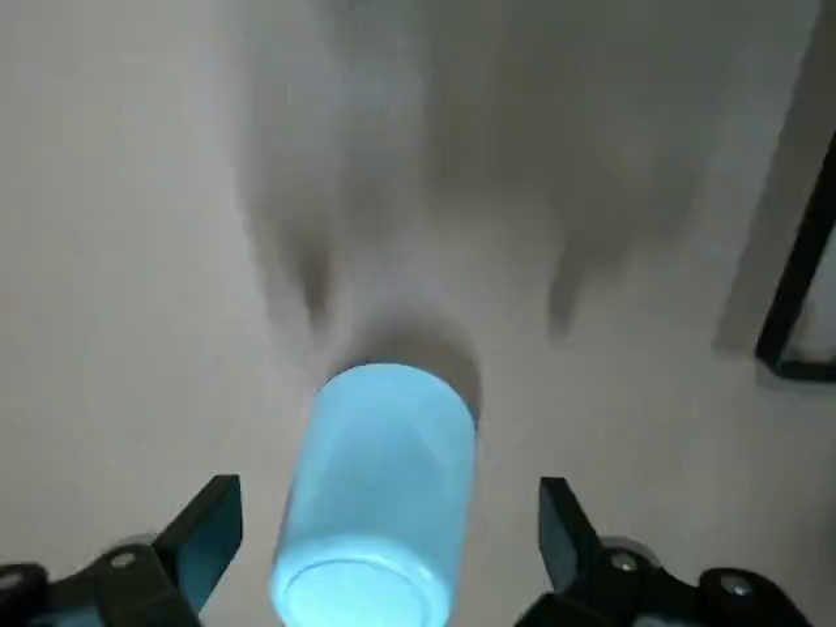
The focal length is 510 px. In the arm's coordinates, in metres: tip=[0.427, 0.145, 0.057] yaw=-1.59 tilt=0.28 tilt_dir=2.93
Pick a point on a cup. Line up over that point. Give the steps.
Cup: pixel (379, 483)
Where the gripper would land: (393, 485)
Error right in the image ≈ -0.004 m
Error up in the image ≈ 0.002 m
Image right, in the arm's axes = (cos(yaw), sin(yaw)) = (cos(-1.59), sin(-1.59)) = (-0.019, -1.000)
Image up, in the arm's axes = (-sin(yaw), cos(yaw)) = (1.000, -0.019)
Move = error right × image right + error up × image up = -0.004 × (-0.019, -1.000) + 0.002 × (1.000, -0.019) = (0.002, 0.004) m
New position = tip + move = (0.427, 0.145) + (0.002, 0.004) = (0.429, 0.149) m
Distance to move = √(0.002² + 0.004²) = 0.004 m
Lined up before moving (within 0.02 m)? 0.004 < 0.02, so yes
